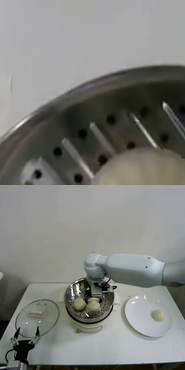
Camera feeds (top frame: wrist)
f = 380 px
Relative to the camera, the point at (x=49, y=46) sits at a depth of 42.0 cm.
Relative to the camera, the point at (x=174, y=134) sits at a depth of 27.4 cm.
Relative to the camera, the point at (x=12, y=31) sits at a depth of 42.1 cm.
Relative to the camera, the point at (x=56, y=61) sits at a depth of 42.0 cm.
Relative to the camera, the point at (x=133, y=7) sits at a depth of 41.3 cm.
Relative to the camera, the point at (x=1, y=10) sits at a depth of 42.0 cm.
